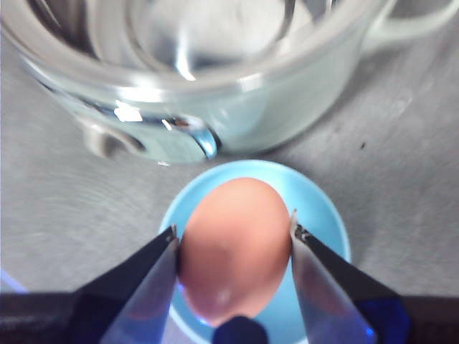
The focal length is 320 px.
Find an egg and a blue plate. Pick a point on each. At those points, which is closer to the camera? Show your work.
Egg: at (234, 245), depth ≈ 11.2 cm
Blue plate: at (281, 319), depth ≈ 21.5 cm
Depths: 11.2 < 21.5
Closer: egg
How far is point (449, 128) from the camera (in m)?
0.265
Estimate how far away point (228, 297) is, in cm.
11.0
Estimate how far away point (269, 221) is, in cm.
11.8
